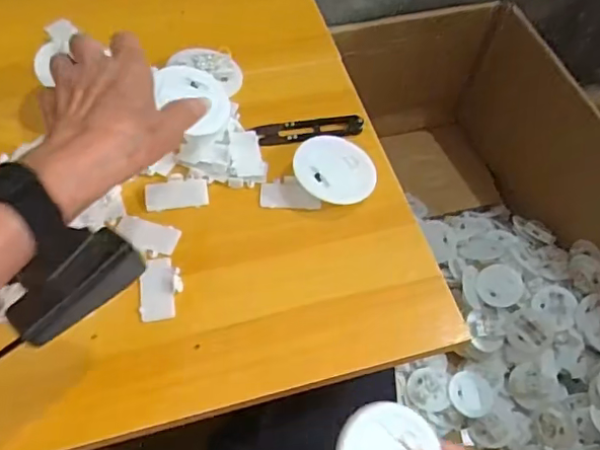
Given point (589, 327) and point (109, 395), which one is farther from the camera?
point (589, 327)

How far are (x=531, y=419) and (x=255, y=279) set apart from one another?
1.956 feet

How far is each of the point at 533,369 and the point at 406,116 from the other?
22.31 inches

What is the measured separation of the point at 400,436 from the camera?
1.095 feet

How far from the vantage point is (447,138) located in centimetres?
113.0

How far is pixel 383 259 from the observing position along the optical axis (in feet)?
1.367

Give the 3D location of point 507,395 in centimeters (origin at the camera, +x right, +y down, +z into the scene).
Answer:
(30.8, 25.4, 84.0)

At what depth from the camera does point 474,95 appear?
1.049m

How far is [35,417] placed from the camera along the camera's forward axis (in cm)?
35.3

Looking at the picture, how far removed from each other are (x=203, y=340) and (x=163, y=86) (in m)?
0.210

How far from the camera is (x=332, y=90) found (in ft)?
1.686

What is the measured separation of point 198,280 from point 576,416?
2.115ft

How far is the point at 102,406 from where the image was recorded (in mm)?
364

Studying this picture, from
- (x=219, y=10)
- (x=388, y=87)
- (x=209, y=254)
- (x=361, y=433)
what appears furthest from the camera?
(x=388, y=87)

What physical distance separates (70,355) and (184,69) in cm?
24.3

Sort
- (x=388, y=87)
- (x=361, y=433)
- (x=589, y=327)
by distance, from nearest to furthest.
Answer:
(x=361, y=433) < (x=589, y=327) < (x=388, y=87)

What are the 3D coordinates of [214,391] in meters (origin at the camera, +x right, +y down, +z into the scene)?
(-0.056, 0.110, 0.371)

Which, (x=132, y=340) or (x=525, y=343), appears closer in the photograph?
(x=132, y=340)

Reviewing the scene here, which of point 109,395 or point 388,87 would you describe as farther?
point 388,87

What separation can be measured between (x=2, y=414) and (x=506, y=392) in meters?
0.708

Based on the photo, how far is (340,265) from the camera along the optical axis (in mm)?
413

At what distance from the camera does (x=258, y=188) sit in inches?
17.84

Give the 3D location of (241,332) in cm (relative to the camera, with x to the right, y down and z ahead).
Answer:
(-4.0, 7.4, 38.8)
